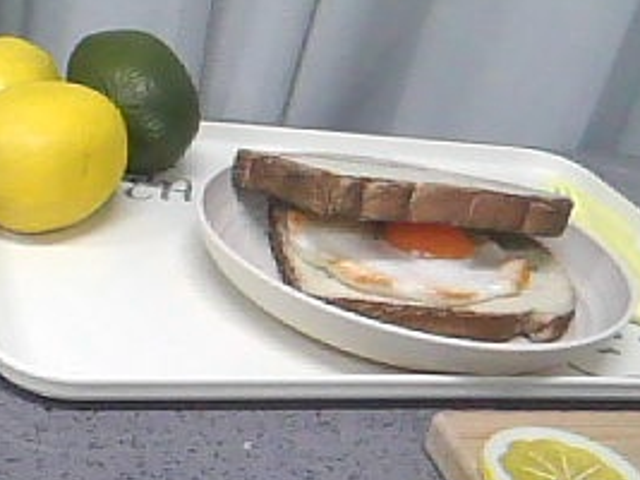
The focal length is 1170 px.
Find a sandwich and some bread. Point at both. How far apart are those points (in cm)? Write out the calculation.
Sandwich: at (439, 253), depth ≈ 51.5 cm
Bread: at (322, 183), depth ≈ 48.1 cm
Offset across the image ≈ 6.0 cm
Depth offset = 51.5 − 48.1 = 3.4 cm
Straight-line distance = √(offset across the image² + depth offset²) = √(6.0² + 3.4²) = 6.9 cm
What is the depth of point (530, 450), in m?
0.411
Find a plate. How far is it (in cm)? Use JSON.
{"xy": [231, 217], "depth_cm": 56.3}
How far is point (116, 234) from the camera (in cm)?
54.1
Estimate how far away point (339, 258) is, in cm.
49.9
